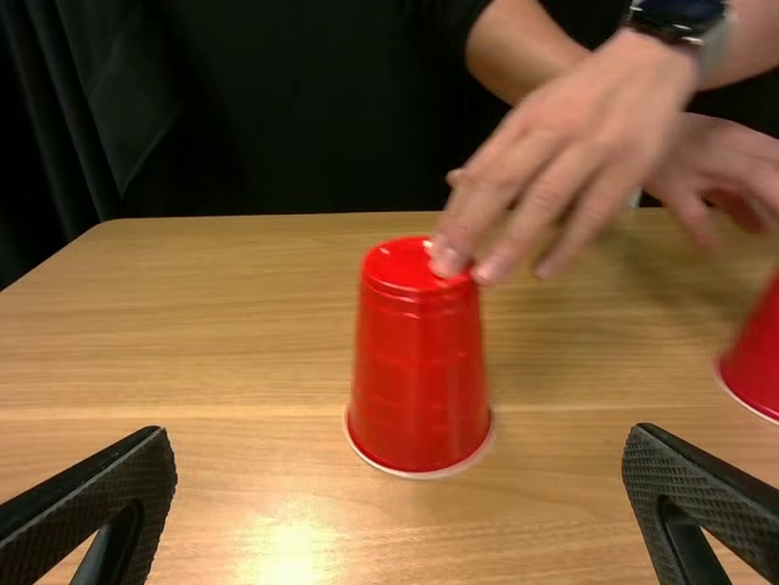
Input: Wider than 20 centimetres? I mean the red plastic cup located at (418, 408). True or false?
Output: False
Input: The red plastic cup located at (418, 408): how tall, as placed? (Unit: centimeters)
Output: About 11.3 centimetres
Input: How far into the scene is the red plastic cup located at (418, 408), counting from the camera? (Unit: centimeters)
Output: About 25.2 centimetres
